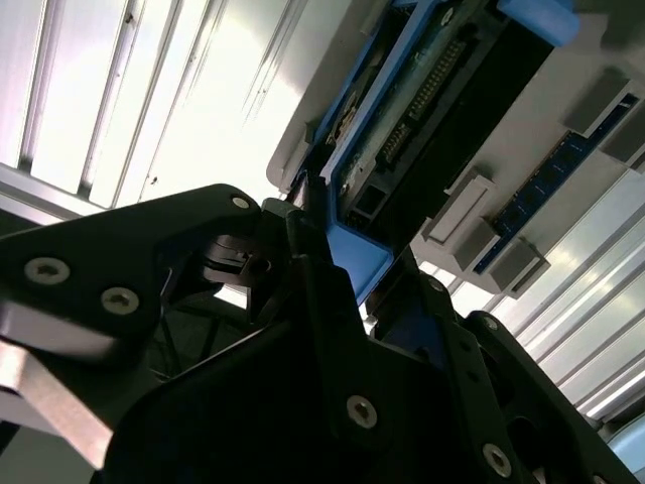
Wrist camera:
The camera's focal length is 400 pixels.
How far away does the disk near 403,111 sit from the point where this was shot?
Answer: 0.107 meters.
I'd like the distance from the camera to the spot at 527,312.
Answer: 0.335 meters.
Give the 3D distance separating the spot at 409,184 and the disk near 403,111.
Answer: 0.019 meters.
What's the distance from my viewpoint to the spot at 288,51?
Answer: 0.236 meters.
Say the depth of the spot at 626,276.
Answer: 0.316 meters.
Estimate the distance that separates the spot at 327,372 and the spot at 527,312.
Answer: 0.322 meters.
How far away does the spot at 480,255 sit from the point where this was shot?
Answer: 0.270 meters.
Which one's further back, the spot at 490,66 or the spot at 327,372?
Answer: The spot at 490,66.
